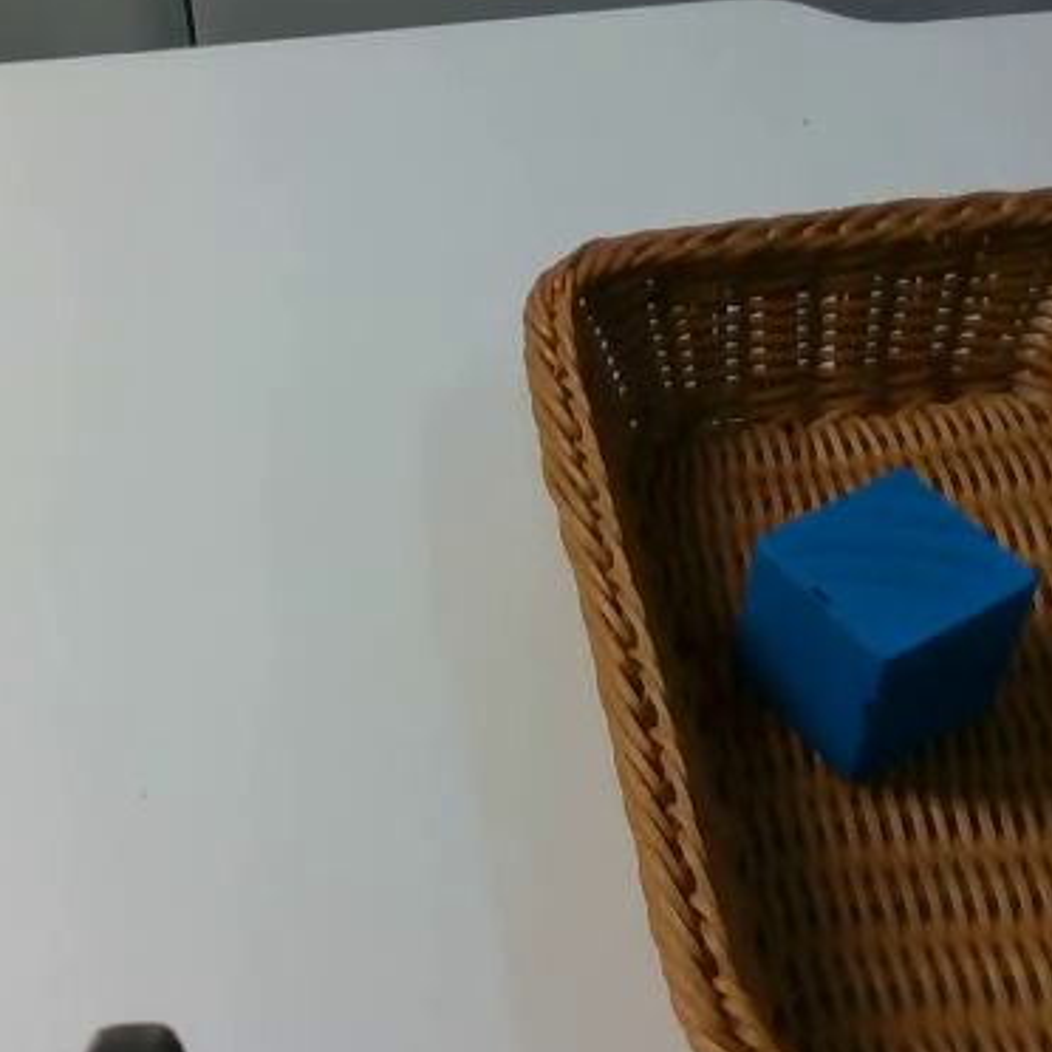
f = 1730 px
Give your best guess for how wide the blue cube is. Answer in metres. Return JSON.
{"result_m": 0.069}
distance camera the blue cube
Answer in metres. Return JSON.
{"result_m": 0.432}
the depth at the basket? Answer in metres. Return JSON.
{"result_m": 0.424}
